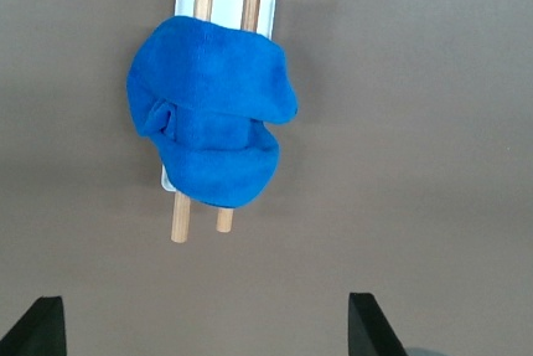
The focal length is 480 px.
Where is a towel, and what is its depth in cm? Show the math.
Location: (206, 82)
Opposite edges: (177, 189), (234, 30)
Span in the image = √((234 − 177)² + (189 − 30)²) = 169 px
True span ≈ 14.4 cm
Depth = focal length × true span / span in the image = 480 × 14.4 / 169 = 40.9 cm
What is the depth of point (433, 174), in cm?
56.7
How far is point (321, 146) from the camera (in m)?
0.555
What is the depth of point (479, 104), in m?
0.552
